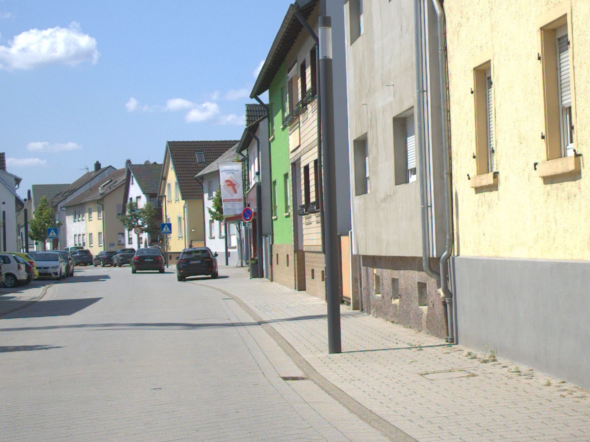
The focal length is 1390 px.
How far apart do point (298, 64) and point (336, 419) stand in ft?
108

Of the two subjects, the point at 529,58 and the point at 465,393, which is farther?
the point at 529,58

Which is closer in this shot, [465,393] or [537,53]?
[465,393]

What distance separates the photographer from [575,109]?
13761 millimetres

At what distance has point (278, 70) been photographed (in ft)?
149

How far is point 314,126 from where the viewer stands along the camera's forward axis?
39229 mm

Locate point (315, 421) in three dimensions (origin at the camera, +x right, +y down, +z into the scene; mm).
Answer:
(173, 1715, 11936)

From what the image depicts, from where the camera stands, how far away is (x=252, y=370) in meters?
17.2

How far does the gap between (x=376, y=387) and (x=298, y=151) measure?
31.0 metres

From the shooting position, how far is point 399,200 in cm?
2287

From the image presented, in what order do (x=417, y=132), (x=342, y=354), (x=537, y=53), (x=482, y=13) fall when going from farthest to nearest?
(x=417, y=132) → (x=342, y=354) → (x=482, y=13) → (x=537, y=53)

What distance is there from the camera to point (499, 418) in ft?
37.4

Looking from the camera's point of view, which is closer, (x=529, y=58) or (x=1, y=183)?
(x=529, y=58)

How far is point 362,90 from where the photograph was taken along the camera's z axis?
27.2 m

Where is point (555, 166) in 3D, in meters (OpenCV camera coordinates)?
(2.59, -0.54, 13.76)

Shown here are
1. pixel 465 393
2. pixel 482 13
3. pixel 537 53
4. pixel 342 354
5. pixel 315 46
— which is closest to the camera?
pixel 465 393

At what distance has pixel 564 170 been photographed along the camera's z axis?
523 inches

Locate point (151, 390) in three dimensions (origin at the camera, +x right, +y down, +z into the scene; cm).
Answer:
(-155, 181, 1500)

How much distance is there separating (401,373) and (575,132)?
3.58 m

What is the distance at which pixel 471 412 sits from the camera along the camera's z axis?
11830mm

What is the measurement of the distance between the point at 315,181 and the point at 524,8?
2404cm

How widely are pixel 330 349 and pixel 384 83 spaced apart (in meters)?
6.25

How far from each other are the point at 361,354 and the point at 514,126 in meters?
4.14
